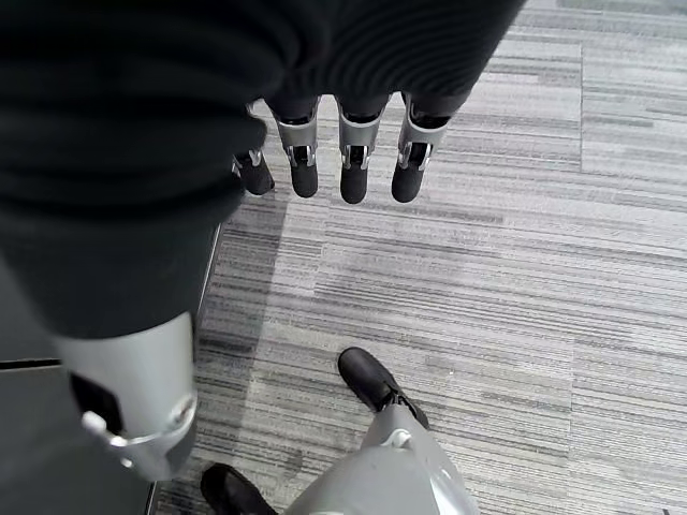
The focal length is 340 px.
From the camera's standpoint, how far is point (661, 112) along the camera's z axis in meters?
0.651

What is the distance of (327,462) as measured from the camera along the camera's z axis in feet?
1.901

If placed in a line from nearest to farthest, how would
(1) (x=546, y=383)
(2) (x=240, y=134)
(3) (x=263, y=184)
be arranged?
(2) (x=240, y=134) → (3) (x=263, y=184) → (1) (x=546, y=383)

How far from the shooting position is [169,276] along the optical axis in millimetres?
63

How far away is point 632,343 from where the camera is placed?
1.849ft

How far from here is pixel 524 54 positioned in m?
0.711

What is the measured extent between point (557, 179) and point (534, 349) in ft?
1.053

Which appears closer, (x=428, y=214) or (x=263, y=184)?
(x=263, y=184)

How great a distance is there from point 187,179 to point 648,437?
764 mm

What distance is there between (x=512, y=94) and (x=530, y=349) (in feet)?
1.665

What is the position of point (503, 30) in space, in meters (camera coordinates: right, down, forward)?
(0.034, -0.047, 0.065)

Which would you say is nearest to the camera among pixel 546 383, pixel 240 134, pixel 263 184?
pixel 240 134

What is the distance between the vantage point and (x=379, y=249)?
64.9 cm

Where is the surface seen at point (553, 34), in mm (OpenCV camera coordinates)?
(476, -505, 713)

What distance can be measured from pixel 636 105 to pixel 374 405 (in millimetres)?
766

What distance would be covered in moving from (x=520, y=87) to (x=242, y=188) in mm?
835

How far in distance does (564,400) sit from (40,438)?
2.236 feet

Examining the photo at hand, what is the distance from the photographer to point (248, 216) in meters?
0.701

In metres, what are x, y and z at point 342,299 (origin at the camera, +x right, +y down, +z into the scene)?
(0.029, 0.048, 0.636)

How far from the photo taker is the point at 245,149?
0.212 ft

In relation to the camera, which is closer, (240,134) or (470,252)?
(240,134)

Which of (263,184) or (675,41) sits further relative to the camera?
(675,41)

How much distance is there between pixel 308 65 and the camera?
66 millimetres
